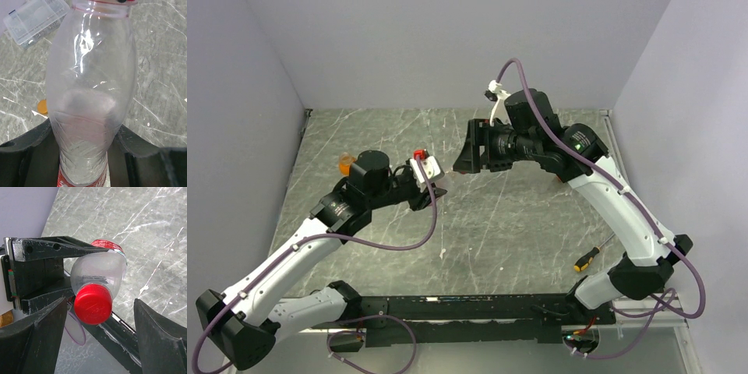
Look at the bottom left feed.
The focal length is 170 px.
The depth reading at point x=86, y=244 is 0.24 m.
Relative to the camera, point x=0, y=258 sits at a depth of 0.17 m.
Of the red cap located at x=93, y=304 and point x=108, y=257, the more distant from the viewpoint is point x=108, y=257.
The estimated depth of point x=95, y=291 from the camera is 0.14 m.
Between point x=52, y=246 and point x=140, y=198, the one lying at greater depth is point x=140, y=198.
